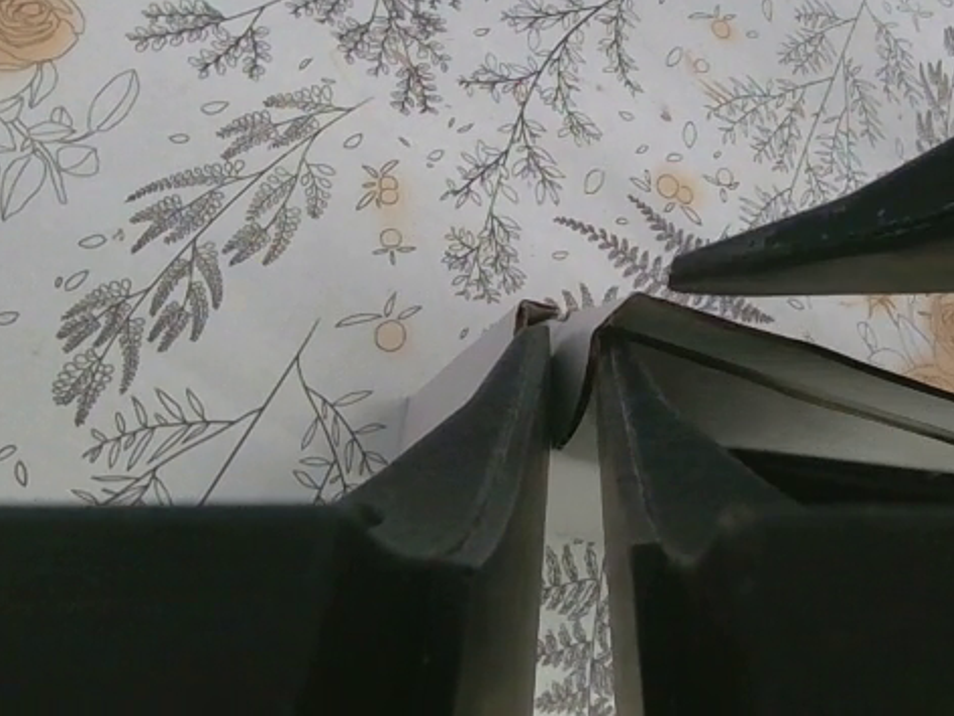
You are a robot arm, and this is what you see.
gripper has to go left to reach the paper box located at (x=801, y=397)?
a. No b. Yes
a

